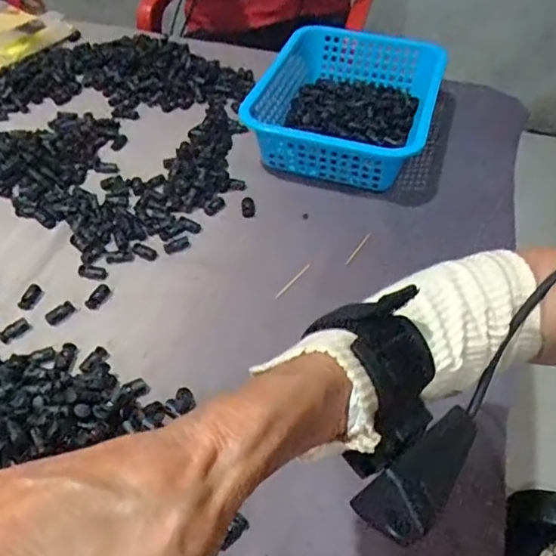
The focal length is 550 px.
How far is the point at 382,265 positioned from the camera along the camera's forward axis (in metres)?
0.618

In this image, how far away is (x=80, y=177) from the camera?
2.226 ft

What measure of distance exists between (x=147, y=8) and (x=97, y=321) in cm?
88.1

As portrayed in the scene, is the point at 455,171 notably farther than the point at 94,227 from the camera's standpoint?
Yes

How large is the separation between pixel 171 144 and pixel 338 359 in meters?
0.567

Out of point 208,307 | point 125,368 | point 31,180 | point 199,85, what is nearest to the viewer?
point 125,368

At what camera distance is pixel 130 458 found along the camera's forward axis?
0.549ft

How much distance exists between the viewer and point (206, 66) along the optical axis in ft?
2.764

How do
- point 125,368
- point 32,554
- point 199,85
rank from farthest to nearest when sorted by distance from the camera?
point 199,85, point 125,368, point 32,554

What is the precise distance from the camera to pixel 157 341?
52.3cm

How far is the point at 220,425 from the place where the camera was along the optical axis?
18.6cm

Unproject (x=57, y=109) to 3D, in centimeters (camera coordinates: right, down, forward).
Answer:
(-32.4, -24.6, 81.0)

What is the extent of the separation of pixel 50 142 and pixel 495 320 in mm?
616

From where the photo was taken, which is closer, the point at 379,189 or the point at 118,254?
the point at 118,254

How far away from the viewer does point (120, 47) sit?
2.942 ft

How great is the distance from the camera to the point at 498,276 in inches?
11.48

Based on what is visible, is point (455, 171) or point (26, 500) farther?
point (455, 171)

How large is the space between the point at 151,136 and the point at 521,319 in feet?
1.922

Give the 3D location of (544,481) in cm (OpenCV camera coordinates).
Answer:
(47.1, 36.0, 97.8)

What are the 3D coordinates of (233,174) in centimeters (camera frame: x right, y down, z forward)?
(-5.5, -12.8, 68.7)

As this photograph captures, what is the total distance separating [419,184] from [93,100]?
1.610 feet

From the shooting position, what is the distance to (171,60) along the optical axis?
85.3 cm
